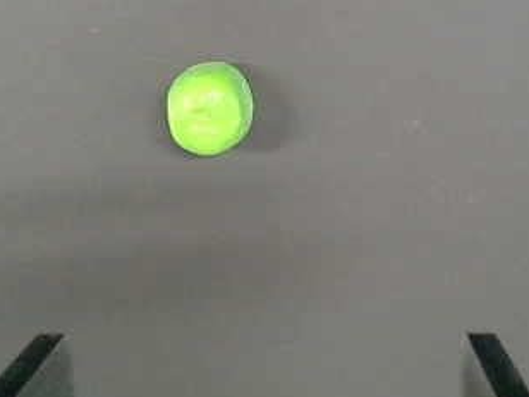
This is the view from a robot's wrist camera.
**Question:** gripper aperture needed for the bright green textured apple, in cm?
**Answer:** 7.1

**Question:** how far away is the bright green textured apple from the camera in this shot
Use cm.
**Answer:** 51.2

